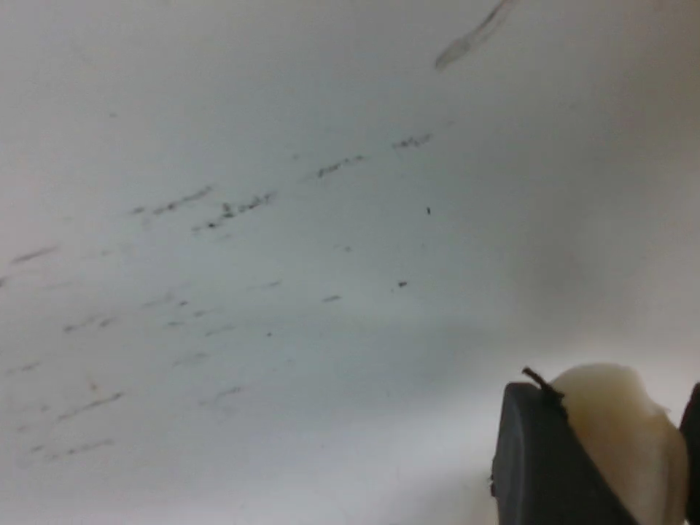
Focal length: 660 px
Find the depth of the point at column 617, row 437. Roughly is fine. 4 inches
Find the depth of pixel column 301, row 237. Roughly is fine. 5 inches
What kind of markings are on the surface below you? Dark scuffs and specks
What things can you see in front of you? I can see a pale surface, a rounded cream-coloured object and dark gripper fingers.
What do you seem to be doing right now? I seem to be gripping a small object, either to pick it up or to put it down.
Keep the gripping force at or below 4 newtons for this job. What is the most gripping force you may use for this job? I may use at most 4 newtons of gripping force.
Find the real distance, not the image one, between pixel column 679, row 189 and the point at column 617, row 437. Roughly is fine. 2 inches
